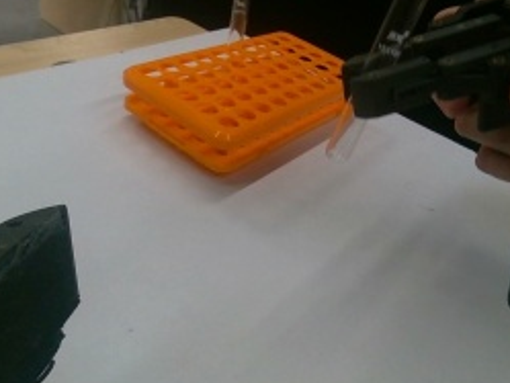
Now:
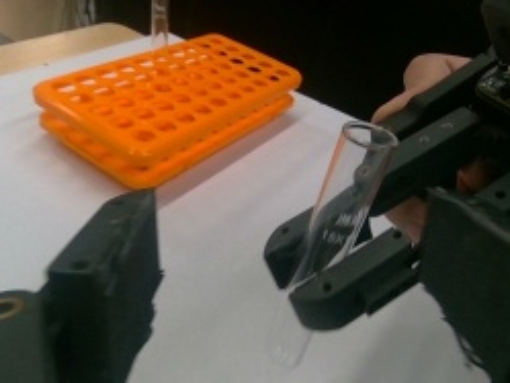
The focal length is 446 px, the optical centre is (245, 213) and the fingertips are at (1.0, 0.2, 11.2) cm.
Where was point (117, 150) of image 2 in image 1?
[203, 133]
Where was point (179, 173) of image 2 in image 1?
[254, 159]
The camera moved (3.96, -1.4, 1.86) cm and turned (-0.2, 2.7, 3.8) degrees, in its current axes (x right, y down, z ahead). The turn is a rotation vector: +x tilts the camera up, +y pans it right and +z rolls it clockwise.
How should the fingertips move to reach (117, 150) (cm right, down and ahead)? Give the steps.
Same point in image 1: (203, 133)
Lens distortion: small
Corrected for the turn = (203, 133) rotated by (0.2, -2.7, -3.8) degrees = (176, 135)
Shift in x = 176 - 117 = 59 px
Pixels from centre = 176 - 245 = -69 px
Depth = (focal length · move right - pixels from centre · move ahead) / shift = (446 · 3.96 - (-69) · 1.86) / 59 = (1766.16 - (-128.34)) / 59 = 1894.5 / 59 = 32.1 cm
Right of the camera = (x - centre x) · depth / focal length = (117 - 245) · 32.1 / 446 = -9.2 cm
Down from the camera = (y - centre y) · depth / focal length = (150 - 213) · 32.1 / 446 = -4.5 cm
From the fingertips = (right, down, depth) - fingertips = (-9.2, -4.5, 32.1) - (1.0, 0.2, 11.2) = (-10.2, -4.7, 20.9) cm
Would closing now pinch that exact spot? no
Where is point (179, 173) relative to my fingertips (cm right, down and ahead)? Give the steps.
Same point in image 1: (254, 159)
Lens distortion: small
Corrected for the turn = (254, 159) rotated by (0.2, -2.7, -3.8) degrees = (229, 158)
Shift in x = 229 - 179 = 50 px
Pixels from centre = 229 - 245 = -16 px
Depth = (focal length · move right - pixels from centre · move ahead) / shift = (446 · 3.96 - (-16) · 1.86) / 50 = (1766.16 - (-29.76)) / 50 = 1795.92 / 50 = 35.9 cm
Right of the camera = (x - centre x) · depth / focal length = (179 - 245) · 35.9 / 446 = -5.3 cm
Down from the camera = (y - centre y) · depth / focal length = (173 - 213) · 35.9 / 446 = -3.2 cm
From the fingertips = (right, down, depth) - fingertips = (-5.3, -3.2, 35.9) - (1.0, 0.2, 11.2) = (-6.3, -3.4, 24.7) cm
Would closing now pinch that exact spot? no
